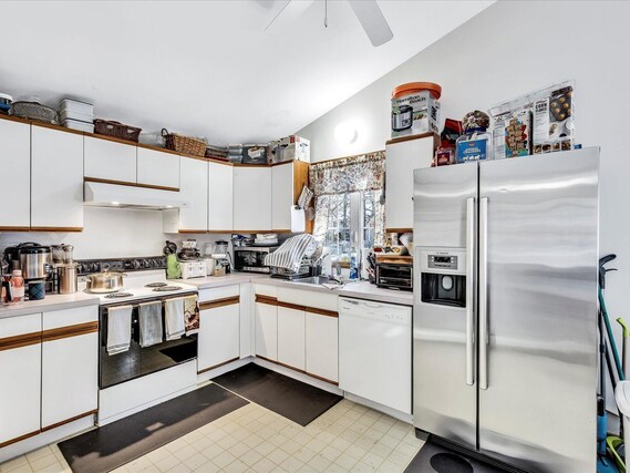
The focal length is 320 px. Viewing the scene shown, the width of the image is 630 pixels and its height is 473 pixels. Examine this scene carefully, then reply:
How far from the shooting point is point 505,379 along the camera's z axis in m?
1.91

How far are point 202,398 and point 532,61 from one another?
3.71 m

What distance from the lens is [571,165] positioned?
1755 millimetres

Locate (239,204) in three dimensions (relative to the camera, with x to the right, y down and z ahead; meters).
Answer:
(-0.86, -0.37, 3.61)

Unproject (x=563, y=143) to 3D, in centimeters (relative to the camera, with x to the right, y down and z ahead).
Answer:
(138, -52, 185)

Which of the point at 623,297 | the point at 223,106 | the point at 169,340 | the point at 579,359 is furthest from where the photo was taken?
the point at 223,106

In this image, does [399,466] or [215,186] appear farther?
[215,186]

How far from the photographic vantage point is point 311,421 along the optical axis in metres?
2.38

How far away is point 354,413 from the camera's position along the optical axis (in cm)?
251

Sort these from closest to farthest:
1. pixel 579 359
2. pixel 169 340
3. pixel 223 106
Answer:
pixel 579 359 < pixel 169 340 < pixel 223 106

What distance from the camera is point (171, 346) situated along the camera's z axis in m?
2.62

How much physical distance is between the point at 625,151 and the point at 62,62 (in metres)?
3.78

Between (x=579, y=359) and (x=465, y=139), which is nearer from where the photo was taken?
(x=579, y=359)

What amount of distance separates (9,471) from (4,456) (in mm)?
121

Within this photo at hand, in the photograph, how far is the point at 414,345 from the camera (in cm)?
223

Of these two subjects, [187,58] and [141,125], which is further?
[141,125]

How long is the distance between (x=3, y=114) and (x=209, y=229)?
5.89 ft

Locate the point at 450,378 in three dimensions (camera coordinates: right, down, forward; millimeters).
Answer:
(863, 910, 2091)

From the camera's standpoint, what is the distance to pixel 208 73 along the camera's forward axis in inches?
104

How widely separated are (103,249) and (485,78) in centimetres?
361

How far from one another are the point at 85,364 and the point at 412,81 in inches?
139

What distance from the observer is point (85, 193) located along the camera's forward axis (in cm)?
246

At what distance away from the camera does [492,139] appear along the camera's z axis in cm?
211
